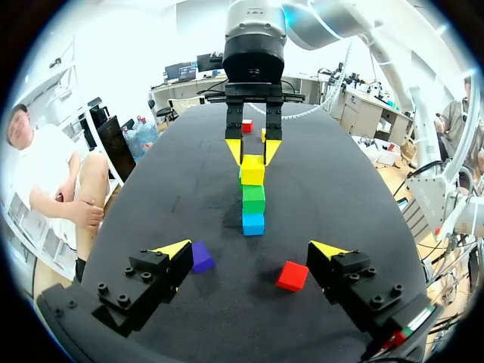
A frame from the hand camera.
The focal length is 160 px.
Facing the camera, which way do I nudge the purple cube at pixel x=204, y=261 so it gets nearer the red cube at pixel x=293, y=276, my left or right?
left
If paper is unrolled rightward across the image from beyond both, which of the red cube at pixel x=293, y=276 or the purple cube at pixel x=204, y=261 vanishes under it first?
the purple cube
